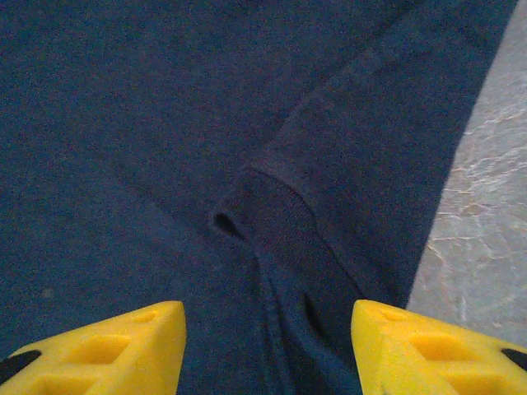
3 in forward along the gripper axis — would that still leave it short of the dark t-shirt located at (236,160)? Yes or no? no
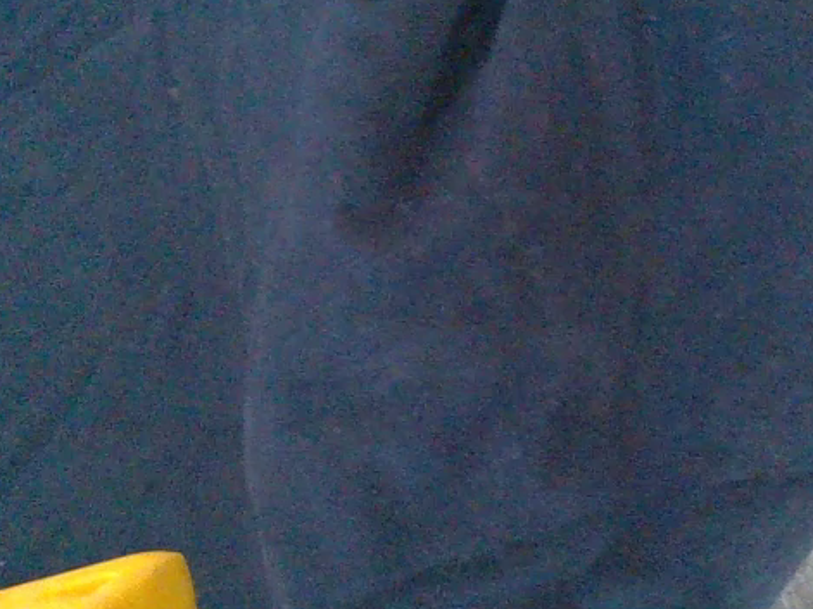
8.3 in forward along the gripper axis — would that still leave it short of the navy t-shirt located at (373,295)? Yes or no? no
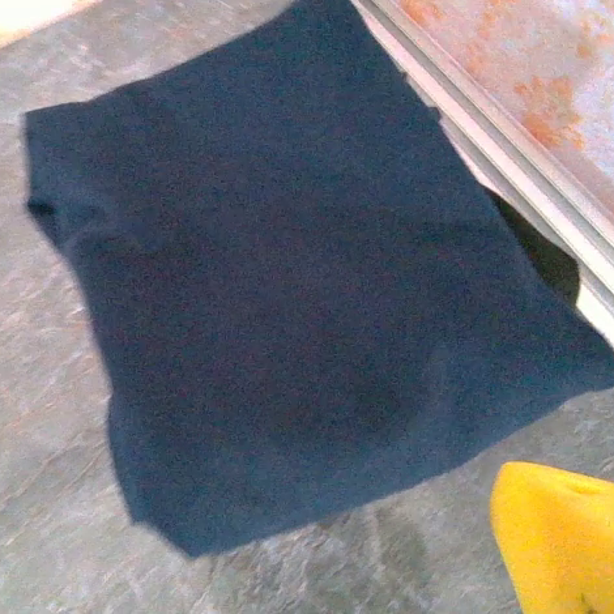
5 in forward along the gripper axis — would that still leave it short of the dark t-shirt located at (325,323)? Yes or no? no
